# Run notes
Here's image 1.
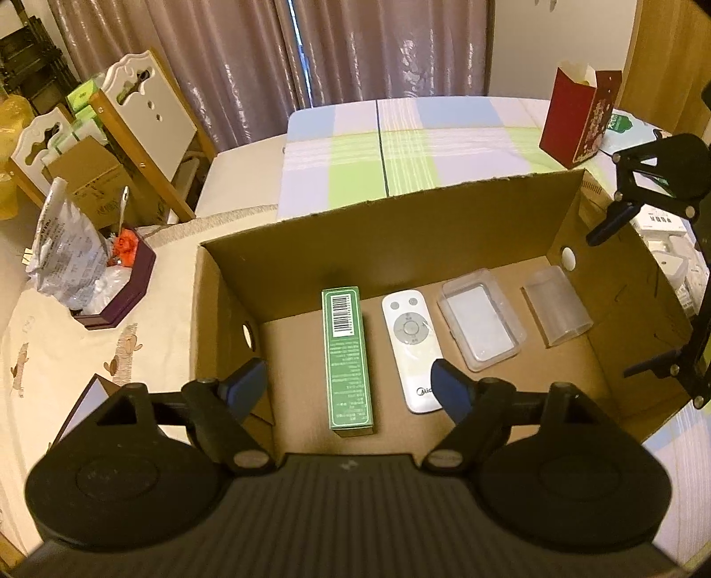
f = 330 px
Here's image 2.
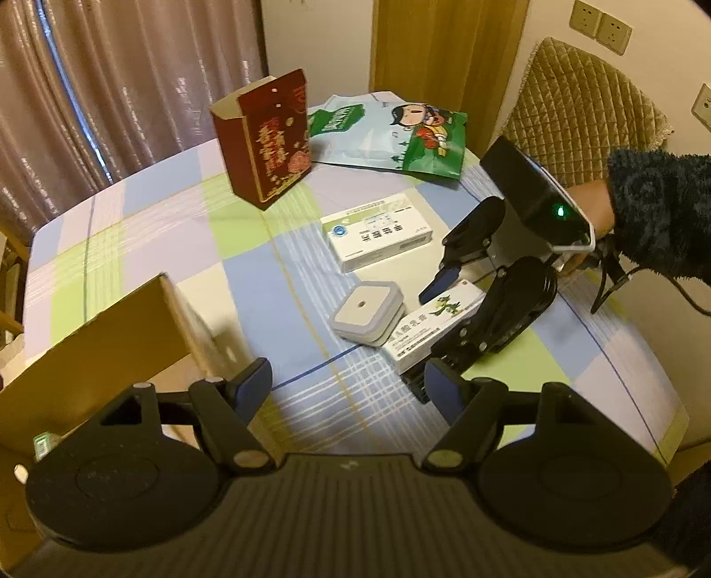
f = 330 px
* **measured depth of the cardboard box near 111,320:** 216 millimetres
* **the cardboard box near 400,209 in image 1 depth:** 232 millimetres
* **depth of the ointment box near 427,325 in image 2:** 311 millimetres
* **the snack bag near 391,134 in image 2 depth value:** 449 millimetres
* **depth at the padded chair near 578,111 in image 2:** 591 millimetres
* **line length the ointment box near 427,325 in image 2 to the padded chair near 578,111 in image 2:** 728 millimetres
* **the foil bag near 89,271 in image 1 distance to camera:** 680 millimetres
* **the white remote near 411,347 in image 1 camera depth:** 278 millimetres
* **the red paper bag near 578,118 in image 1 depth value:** 333 millimetres
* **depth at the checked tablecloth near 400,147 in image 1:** 450 millimetres
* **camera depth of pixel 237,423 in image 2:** 74 millimetres
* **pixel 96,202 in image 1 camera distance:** 733 millimetres
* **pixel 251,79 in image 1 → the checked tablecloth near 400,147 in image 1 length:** 1109 millimetres
